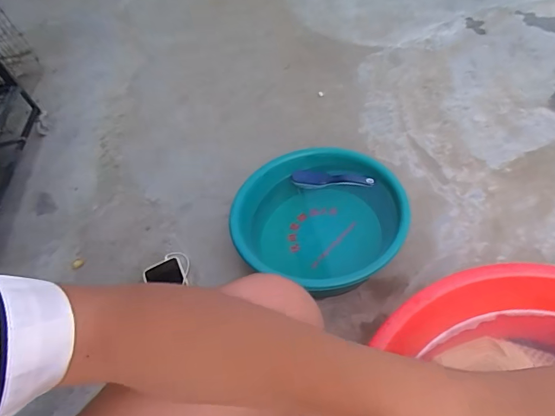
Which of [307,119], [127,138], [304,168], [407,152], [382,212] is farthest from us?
[127,138]

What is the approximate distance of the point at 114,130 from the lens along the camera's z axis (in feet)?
4.196

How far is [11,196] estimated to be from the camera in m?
1.239

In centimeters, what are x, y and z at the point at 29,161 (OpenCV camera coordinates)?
(-75.3, -15.0, 132.3)

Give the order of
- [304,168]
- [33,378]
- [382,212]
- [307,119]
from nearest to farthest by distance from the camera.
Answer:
1. [33,378]
2. [382,212]
3. [304,168]
4. [307,119]

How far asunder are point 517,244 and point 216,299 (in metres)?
0.753

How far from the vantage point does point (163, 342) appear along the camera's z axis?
258 mm

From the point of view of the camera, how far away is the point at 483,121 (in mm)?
1065

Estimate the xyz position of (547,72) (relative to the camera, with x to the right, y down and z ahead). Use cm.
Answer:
(89.6, -44.9, 117.3)

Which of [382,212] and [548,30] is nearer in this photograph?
[382,212]

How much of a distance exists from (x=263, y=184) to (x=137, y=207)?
36.5cm

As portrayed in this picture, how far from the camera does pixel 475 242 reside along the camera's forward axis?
0.821 m

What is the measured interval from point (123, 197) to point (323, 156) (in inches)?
21.71

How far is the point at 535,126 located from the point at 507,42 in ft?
1.627

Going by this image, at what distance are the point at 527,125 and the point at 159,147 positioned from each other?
109.5cm

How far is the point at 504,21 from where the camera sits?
55.21 inches

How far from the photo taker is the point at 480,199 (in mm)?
889

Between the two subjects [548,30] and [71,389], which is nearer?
[71,389]

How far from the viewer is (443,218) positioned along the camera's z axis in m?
0.867

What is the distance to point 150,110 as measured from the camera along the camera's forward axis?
53.00 inches

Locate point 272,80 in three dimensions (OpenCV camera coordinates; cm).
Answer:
(-1.6, -46.1, 140.3)

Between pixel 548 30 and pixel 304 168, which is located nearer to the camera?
pixel 304 168

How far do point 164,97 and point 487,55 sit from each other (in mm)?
1135
